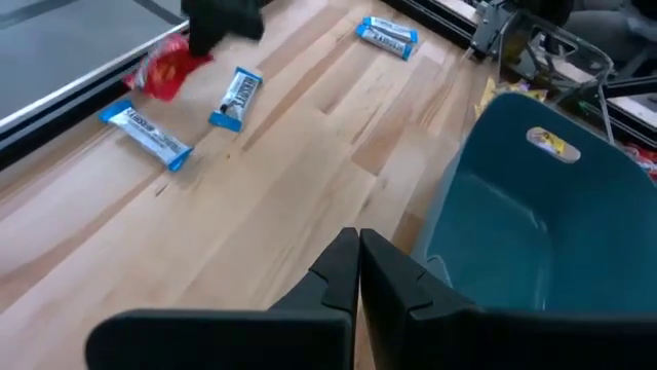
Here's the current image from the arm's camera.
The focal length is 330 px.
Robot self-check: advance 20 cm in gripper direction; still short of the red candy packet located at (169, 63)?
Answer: yes
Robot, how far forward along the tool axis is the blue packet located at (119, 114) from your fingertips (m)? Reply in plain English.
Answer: The approach depth from the fingertips to the blue packet located at (119, 114) is about 0.220 m.
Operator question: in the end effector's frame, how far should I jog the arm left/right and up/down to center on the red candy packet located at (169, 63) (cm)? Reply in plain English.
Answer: Aligning the claw with the red candy packet located at (169, 63) in the tool frame takes 17.4 cm to the left and 6.0 cm up.
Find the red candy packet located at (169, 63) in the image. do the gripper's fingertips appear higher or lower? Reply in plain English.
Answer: The gripper's fingertips are lower in the image.
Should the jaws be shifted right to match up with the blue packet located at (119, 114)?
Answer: no
